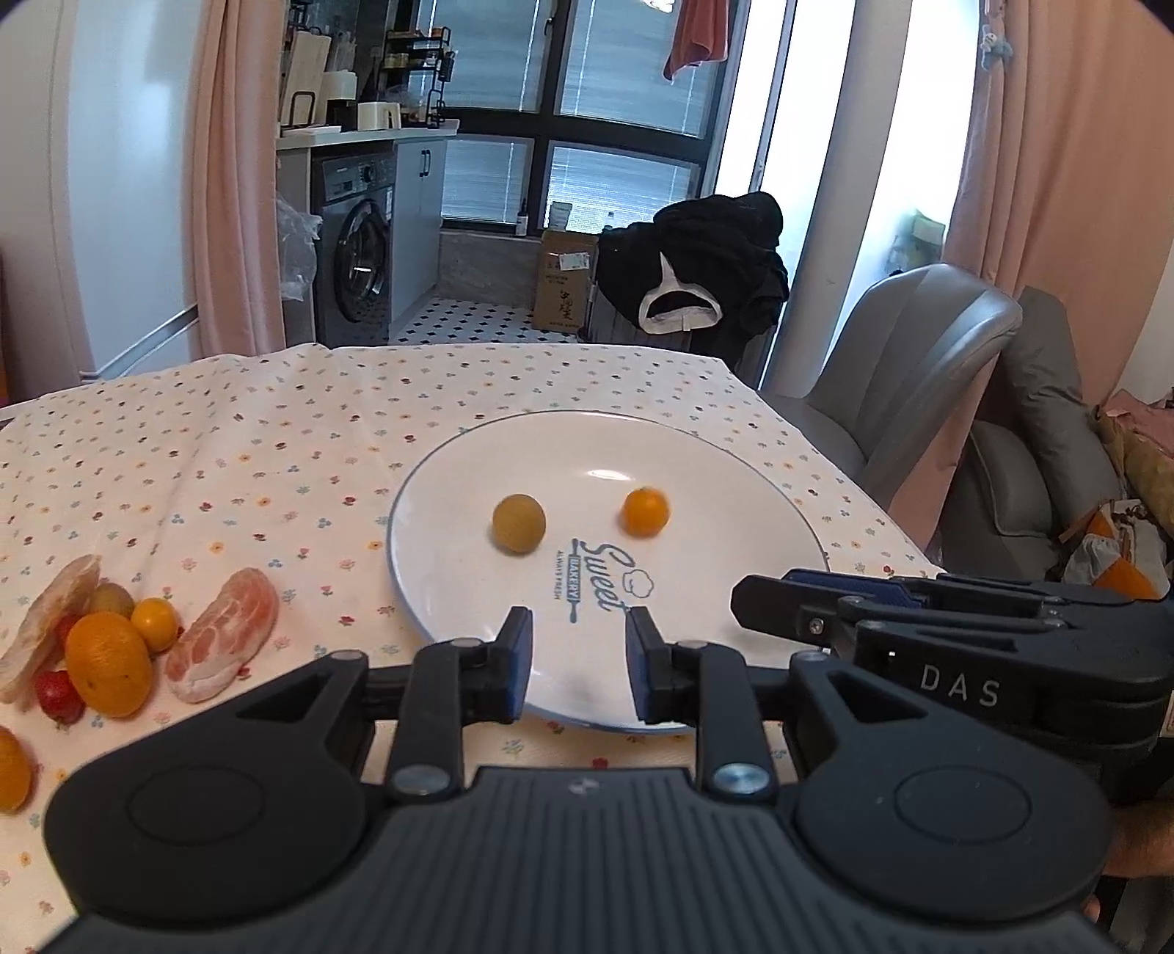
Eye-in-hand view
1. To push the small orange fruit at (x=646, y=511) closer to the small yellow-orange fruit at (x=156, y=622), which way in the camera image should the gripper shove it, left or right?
left
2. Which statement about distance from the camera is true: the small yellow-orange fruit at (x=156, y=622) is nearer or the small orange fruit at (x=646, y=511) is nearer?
the small yellow-orange fruit is nearer
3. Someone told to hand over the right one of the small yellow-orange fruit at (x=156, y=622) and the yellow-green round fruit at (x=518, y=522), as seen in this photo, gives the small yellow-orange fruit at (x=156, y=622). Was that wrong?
yes
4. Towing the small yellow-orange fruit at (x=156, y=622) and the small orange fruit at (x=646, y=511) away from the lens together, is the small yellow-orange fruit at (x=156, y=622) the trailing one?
yes
